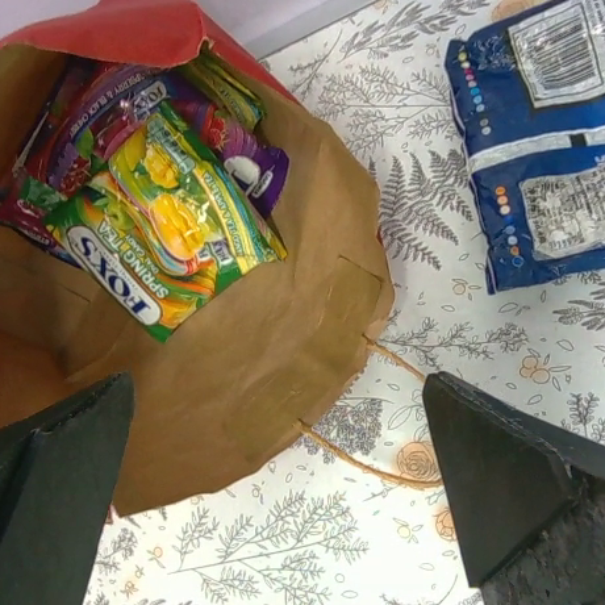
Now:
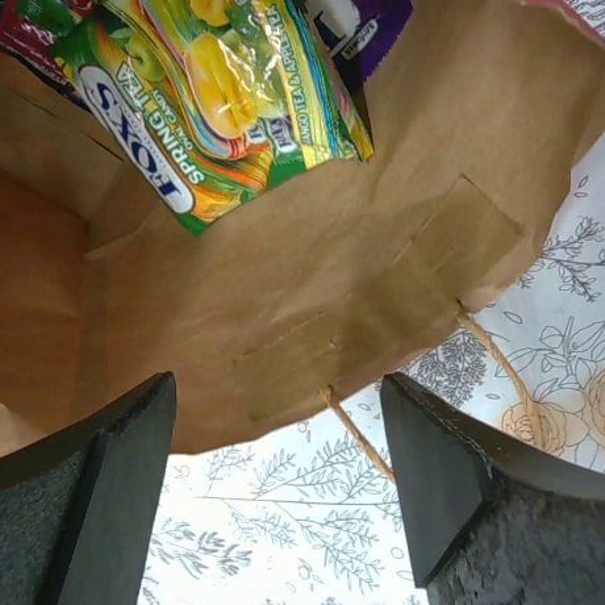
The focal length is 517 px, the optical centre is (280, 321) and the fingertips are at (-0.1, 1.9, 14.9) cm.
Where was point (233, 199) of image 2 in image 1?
[191, 306]
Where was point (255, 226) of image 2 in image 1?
[211, 325]
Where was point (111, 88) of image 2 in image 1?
[93, 240]
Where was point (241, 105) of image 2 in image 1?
[192, 236]
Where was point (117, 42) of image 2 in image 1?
[99, 207]
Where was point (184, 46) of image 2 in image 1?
[148, 204]
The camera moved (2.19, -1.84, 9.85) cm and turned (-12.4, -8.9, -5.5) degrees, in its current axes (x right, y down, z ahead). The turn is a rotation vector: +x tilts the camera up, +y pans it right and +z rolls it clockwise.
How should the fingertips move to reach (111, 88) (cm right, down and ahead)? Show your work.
In image 1: (93, 240)
Lens distortion: small
Corrected for the turn = (93, 240) rotated by (12.4, 8.9, 5.5) degrees = (185, 111)
Disparity in x = 185 - 111 = 74 px
Pixels from centre = 185 - 280 = -95 px
Depth = (focal length * move right - pixels from centre * move ahead) / disparity = (517 * 2.19 - (-95) * 9.85) / 74 = (1132.23 - (-935.75)) / 74 = 2067.98 / 74 = 27.9 cm
Right of the camera: about -9.3 cm
Down from the camera: about -12.8 cm
Offset = (right, down, depth) - fingertips = (-9.3, -12.8, 27.9) - (-0.1, 1.9, 14.9) = (-9.2, -14.7, 13.0) cm
Between the fingers? no
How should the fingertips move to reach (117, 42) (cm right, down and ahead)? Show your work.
In image 1: (99, 207)
Lens distortion: small
Corrected for the turn = (99, 207) rotated by (12.4, 8.9, 5.5) degrees = (192, 75)
Disparity in x = 192 - 117 = 75 px
Pixels from centre = 192 - 280 = -88 px
Depth = (focal length * move right - pixels from centre * move ahead) / disparity = (517 * 2.19 - (-88) * 9.85) / 75 = (1132.23 - (-866.8)) / 75 = 1999.03 / 75 = 26.7 cm
Right of the camera: about -8.5 cm
Down from the camera: about -14.6 cm
Offset = (right, down, depth) - fingertips = (-8.5, -14.6, 26.7) - (-0.1, 1.9, 14.9) = (-8.4, -16.5, 11.8) cm
Between the fingers? no
